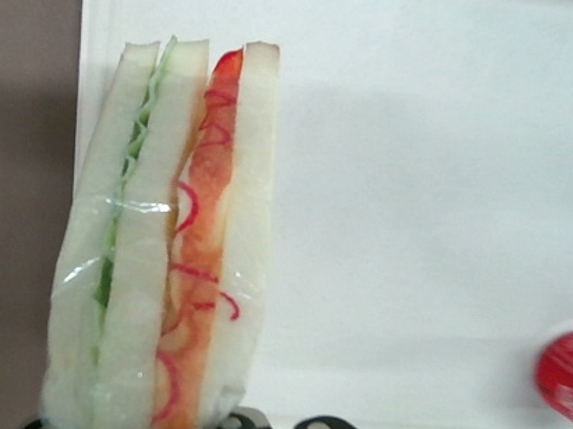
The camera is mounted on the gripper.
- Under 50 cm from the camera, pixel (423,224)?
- yes
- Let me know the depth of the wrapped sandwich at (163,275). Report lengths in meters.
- I'd say 0.122 m.
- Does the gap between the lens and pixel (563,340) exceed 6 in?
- yes
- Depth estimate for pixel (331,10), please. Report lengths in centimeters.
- About 26.3 cm.
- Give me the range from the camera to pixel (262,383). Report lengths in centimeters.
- Pixel (262,383) sits about 31.0 cm away.
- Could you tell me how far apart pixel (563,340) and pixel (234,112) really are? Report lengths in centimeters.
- It comes to 27.3 cm.
